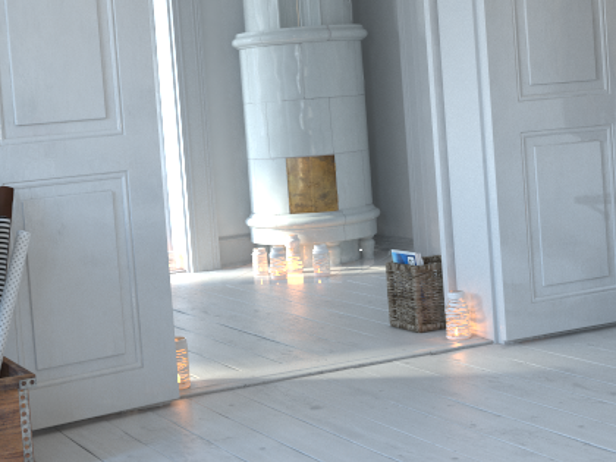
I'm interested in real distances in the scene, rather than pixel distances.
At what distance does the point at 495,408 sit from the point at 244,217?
155 inches

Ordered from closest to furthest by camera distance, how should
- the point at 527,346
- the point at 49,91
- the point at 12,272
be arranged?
1. the point at 12,272
2. the point at 49,91
3. the point at 527,346

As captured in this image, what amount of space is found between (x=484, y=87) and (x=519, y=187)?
0.39m

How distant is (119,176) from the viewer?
405 cm

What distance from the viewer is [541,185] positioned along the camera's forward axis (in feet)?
15.8

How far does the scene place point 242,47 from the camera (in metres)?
7.30

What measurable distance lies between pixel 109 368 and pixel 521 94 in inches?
71.2

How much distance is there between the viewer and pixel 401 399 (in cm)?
408

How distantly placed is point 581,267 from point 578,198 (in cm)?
26

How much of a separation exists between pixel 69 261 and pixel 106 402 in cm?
46

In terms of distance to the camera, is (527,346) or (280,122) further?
(280,122)

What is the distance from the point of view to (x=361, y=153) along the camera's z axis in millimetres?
7360

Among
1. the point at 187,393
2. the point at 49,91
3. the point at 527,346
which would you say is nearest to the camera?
the point at 49,91

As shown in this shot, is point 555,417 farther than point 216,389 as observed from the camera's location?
No

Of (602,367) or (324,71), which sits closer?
(602,367)

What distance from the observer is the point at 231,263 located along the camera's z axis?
765cm

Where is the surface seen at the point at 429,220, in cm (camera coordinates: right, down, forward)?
(68, -6, 735)

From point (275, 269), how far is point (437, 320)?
1.86 meters

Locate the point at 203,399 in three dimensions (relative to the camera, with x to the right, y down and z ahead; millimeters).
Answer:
(-344, 549, 4263)

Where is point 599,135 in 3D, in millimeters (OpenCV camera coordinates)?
(1090, -360, 4923)

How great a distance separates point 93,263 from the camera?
4.00m

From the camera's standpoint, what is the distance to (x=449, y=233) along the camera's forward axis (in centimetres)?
506

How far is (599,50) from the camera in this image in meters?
4.90
